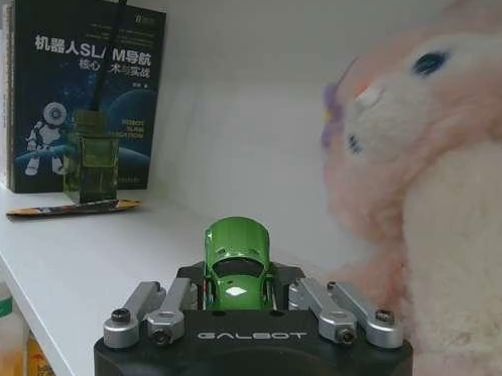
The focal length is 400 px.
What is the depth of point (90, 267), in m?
0.322
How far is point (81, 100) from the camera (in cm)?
52.6
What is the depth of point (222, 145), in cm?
47.0
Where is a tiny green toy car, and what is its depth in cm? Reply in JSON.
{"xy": [238, 260], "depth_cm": 21.3}
